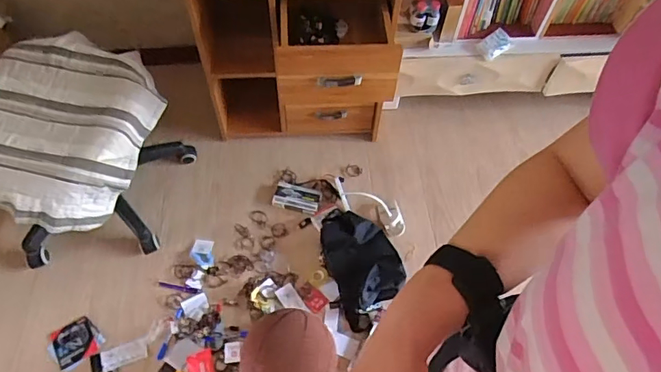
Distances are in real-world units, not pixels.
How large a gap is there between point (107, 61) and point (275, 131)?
0.58 m

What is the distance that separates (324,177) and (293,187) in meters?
0.12

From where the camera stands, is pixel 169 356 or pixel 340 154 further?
pixel 340 154

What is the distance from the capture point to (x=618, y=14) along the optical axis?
5.243ft

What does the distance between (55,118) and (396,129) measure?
1.04m

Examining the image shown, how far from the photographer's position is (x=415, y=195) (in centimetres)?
168.7

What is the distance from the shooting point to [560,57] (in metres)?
1.57

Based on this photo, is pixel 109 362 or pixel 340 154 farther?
pixel 340 154

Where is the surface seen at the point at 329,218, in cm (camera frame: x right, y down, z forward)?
(-0.1, 9.9, 148.9)

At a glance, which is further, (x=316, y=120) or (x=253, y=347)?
(x=316, y=120)

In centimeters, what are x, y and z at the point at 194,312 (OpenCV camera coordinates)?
(-37.5, 34.7, 137.3)

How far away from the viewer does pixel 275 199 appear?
153.4cm

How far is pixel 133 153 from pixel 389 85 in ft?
2.21

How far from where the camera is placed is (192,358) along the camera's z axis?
1310mm

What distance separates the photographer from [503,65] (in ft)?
5.15

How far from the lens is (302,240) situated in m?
1.49

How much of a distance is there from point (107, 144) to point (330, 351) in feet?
2.45

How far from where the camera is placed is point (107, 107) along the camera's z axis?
125.0 centimetres

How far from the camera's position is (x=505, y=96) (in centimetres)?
174.6

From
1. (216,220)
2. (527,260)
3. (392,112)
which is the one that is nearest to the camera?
(527,260)

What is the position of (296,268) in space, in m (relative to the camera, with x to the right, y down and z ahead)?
(-0.098, 0.240, 1.442)

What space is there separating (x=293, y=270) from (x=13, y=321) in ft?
2.50

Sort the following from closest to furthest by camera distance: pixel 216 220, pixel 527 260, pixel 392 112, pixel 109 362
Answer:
1. pixel 527 260
2. pixel 109 362
3. pixel 216 220
4. pixel 392 112
